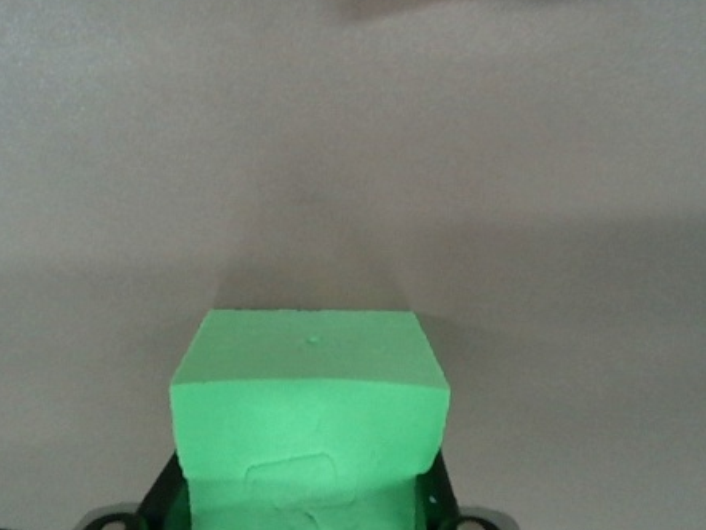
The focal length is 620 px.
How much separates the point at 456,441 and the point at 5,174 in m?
0.157

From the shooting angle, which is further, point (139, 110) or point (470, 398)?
point (470, 398)

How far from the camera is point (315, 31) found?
0.172 meters

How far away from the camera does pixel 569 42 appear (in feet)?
0.575

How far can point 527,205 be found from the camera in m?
0.184

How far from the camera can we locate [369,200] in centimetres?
18.1

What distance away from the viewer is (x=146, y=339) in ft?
0.611

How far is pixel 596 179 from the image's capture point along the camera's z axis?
0.601 ft

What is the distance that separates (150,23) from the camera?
6.69 inches

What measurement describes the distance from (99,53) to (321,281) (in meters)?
0.090

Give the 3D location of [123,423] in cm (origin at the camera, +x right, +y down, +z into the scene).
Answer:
(-7.1, 4.9, 19.1)

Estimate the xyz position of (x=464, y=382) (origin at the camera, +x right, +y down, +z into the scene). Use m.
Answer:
(0.035, 0.037, 0.193)

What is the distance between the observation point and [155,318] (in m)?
0.185

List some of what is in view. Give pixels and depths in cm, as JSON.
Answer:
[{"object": "green block", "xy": [312, 419], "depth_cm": 13.4}]

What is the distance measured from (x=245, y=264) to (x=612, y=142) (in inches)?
4.48

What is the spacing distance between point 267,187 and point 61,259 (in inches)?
2.54
